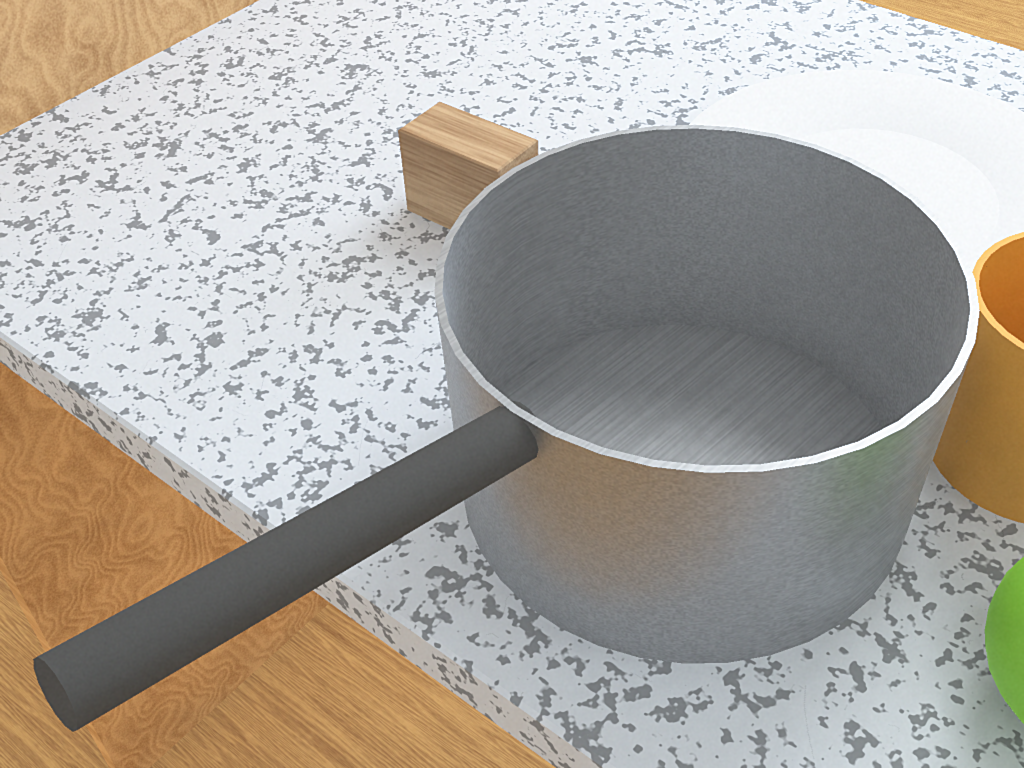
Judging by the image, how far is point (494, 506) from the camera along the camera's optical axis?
0.461 m

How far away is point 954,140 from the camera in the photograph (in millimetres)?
699

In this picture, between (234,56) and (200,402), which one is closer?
(200,402)

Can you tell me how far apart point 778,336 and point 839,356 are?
0.034 metres

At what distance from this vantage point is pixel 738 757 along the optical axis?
0.437 meters

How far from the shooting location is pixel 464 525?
1.699ft

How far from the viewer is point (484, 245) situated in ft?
1.659

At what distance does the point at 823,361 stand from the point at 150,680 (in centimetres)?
35.9

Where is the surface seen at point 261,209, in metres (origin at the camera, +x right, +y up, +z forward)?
(-0.142, 0.099, 0.686)

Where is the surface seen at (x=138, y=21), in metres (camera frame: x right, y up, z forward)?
(-0.245, 0.238, 0.793)

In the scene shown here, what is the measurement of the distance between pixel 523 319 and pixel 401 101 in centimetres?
26.3

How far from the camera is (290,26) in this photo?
0.836 m

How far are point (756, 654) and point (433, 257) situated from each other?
287mm

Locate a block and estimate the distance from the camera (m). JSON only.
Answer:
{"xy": [455, 160], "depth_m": 0.627}

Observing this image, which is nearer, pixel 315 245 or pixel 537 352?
pixel 537 352

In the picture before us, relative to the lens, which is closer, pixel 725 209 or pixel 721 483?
pixel 721 483

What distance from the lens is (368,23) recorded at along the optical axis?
0.835 meters

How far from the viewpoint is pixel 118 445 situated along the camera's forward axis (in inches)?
23.36
